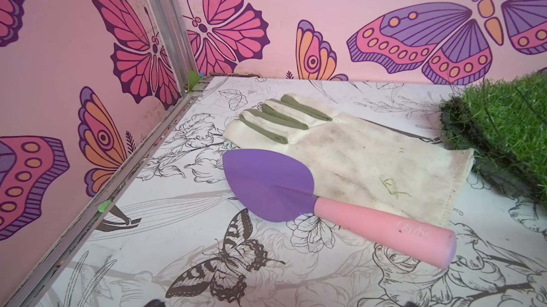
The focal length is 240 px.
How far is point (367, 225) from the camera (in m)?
0.183
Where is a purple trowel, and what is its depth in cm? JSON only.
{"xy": [271, 183], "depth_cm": 22.9}
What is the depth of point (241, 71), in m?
0.430
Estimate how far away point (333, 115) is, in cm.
31.3
